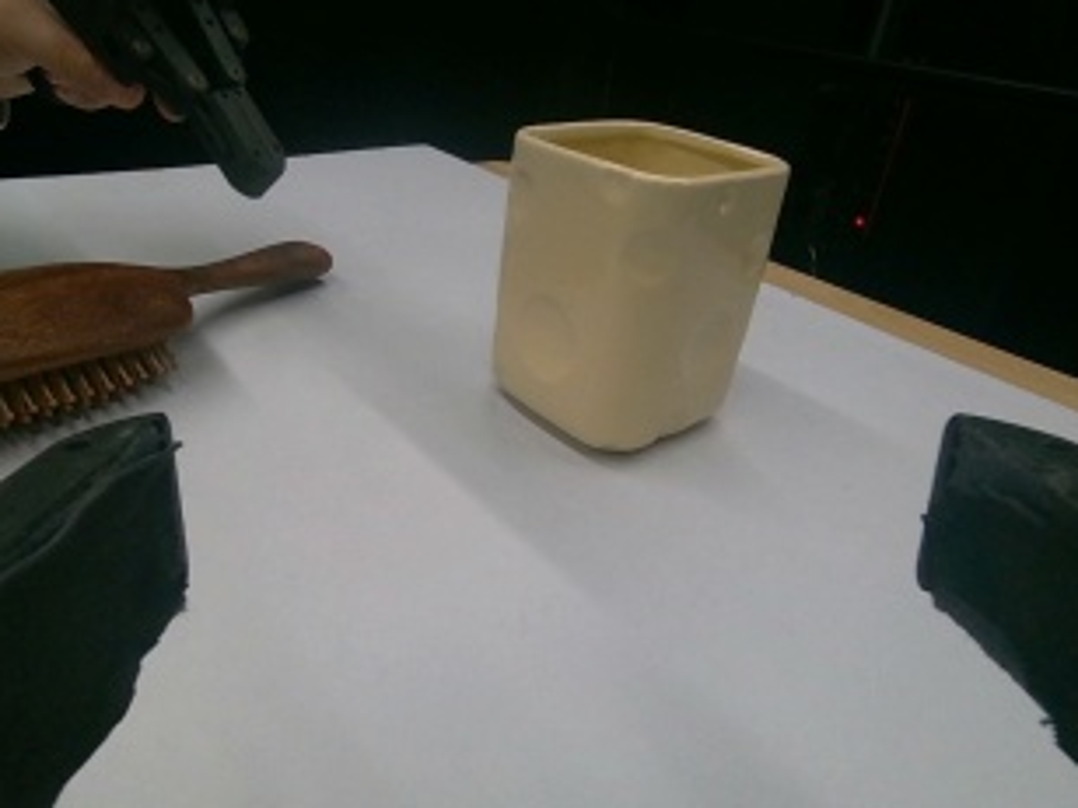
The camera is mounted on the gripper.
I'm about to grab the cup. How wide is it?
9.7 cm
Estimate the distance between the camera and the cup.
24.0 cm
